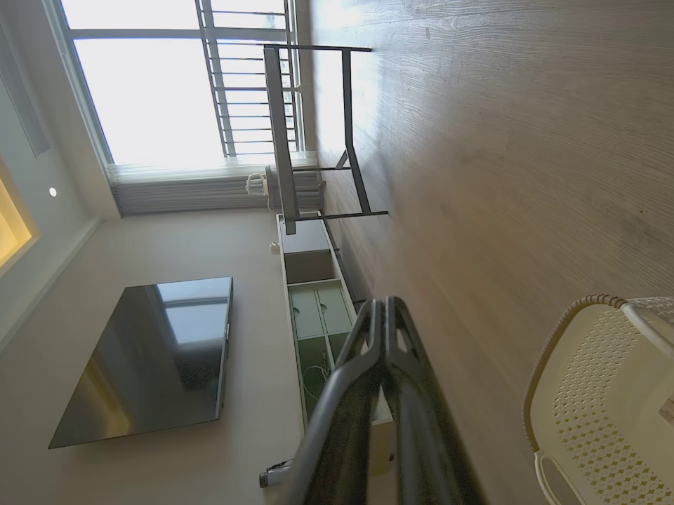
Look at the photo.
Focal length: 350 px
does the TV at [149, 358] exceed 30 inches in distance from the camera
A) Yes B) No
A

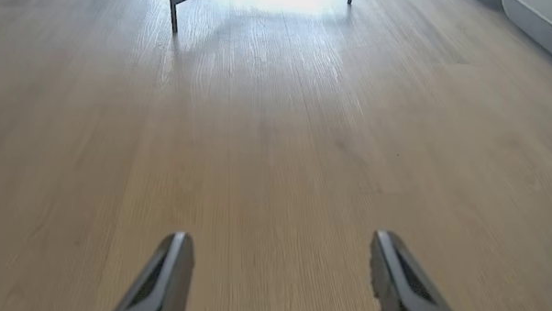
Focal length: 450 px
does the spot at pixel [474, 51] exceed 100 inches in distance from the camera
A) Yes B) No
B

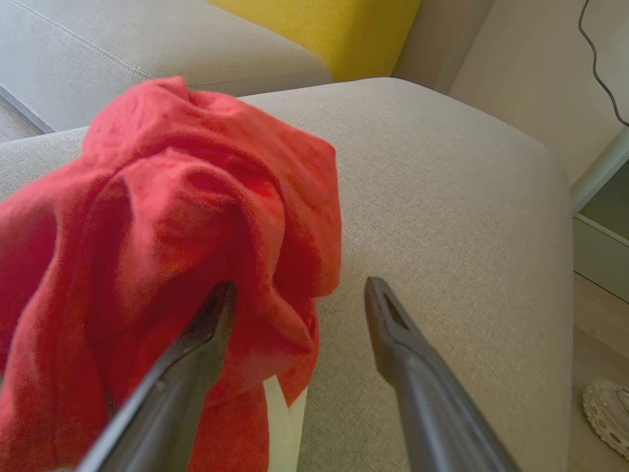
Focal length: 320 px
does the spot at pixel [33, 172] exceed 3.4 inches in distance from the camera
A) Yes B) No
A

